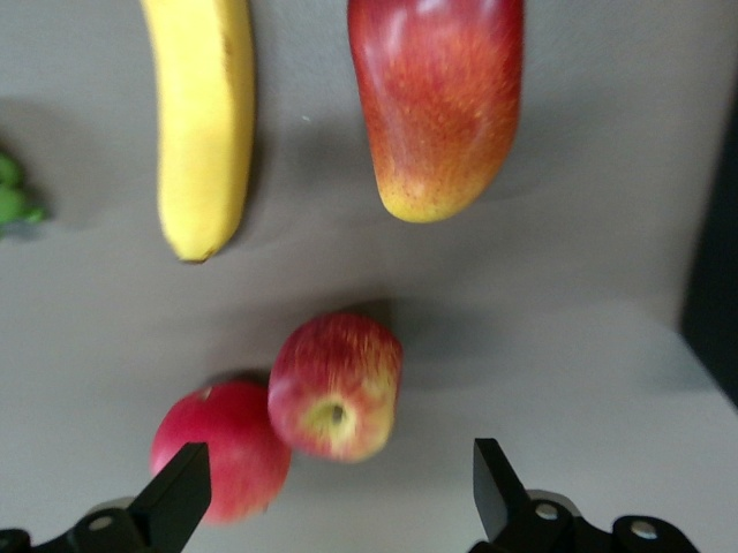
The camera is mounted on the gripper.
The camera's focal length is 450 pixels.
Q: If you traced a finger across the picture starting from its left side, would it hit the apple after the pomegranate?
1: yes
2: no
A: 1
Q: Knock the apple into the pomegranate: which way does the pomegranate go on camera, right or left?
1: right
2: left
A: 2
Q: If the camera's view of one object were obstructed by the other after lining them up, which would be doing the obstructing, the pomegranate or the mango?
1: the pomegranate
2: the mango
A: 2
